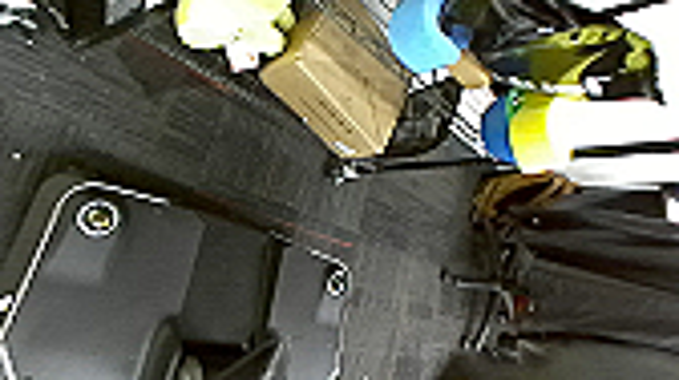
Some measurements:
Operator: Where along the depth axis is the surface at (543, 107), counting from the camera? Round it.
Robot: 56 cm
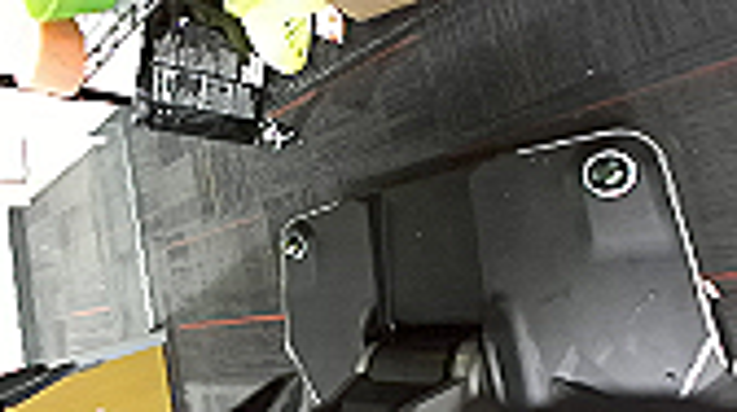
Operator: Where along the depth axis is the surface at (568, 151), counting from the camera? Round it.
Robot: 51 cm
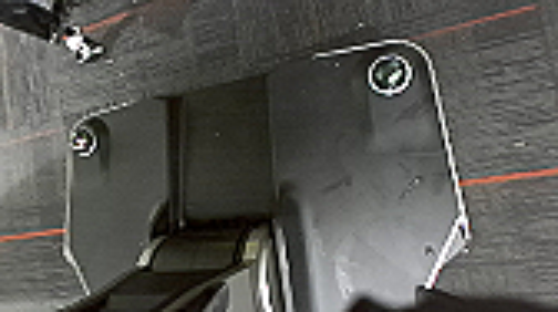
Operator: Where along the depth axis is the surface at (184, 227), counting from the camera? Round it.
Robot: 50 cm
